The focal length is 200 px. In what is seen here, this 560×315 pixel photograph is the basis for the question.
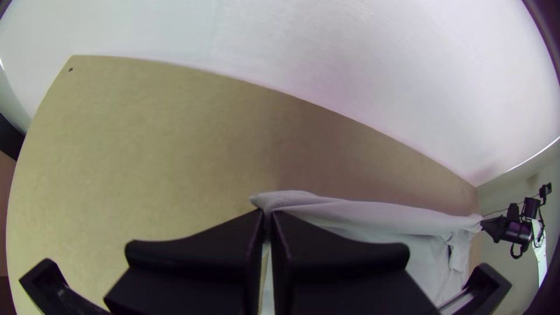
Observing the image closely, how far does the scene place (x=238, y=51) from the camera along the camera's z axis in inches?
7.42

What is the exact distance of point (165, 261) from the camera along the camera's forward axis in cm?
3.7

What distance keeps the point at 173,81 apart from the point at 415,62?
0.877ft

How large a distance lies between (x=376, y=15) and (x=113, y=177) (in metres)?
0.274

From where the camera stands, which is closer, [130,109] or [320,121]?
[130,109]

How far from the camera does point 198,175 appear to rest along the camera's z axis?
0.163m

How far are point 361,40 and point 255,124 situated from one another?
140 mm

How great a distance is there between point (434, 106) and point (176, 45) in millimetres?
350

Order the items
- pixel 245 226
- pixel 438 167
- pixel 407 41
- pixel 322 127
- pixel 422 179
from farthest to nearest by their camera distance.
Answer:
pixel 438 167
pixel 422 179
pixel 322 127
pixel 407 41
pixel 245 226

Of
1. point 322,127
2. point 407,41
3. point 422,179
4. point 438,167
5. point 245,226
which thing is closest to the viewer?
point 245,226

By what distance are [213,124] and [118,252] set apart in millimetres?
146

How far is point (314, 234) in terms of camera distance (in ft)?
0.204

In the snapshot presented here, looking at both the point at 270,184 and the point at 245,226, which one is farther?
the point at 270,184

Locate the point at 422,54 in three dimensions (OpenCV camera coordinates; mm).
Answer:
(170, -116, 148)

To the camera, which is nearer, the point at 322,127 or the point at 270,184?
the point at 270,184

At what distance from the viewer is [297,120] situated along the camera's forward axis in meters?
0.217

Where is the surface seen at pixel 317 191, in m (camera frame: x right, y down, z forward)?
(0.050, 0.031, 0.196)

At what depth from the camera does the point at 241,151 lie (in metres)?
0.184

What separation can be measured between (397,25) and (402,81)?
81 mm

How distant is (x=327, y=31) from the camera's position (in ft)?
0.512

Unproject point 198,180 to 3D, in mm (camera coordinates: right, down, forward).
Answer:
(-57, 17, 162)

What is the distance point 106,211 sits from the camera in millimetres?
125

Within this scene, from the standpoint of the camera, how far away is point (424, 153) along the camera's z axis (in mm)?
315
